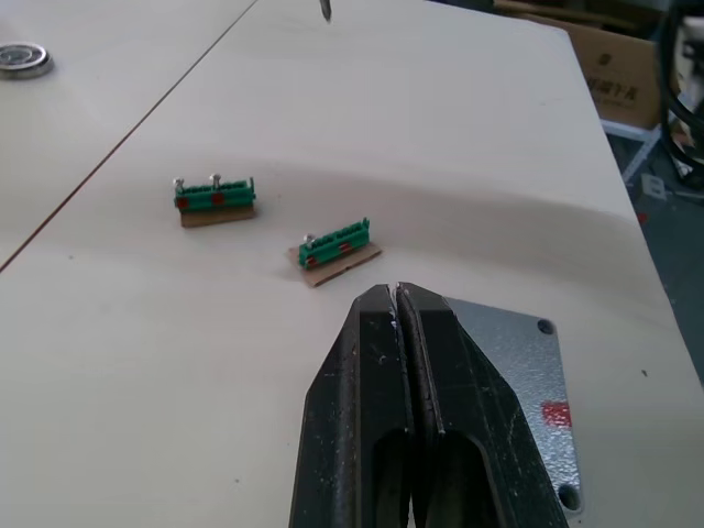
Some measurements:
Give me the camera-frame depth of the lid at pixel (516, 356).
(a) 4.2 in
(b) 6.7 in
b
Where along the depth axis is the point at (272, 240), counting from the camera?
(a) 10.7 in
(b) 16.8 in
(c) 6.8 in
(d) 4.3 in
a
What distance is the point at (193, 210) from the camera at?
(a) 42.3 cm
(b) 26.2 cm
b
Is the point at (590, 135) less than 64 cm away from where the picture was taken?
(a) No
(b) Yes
b
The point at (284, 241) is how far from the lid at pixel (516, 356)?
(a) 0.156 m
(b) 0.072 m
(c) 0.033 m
a
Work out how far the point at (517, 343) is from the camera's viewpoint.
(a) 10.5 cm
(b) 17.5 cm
b
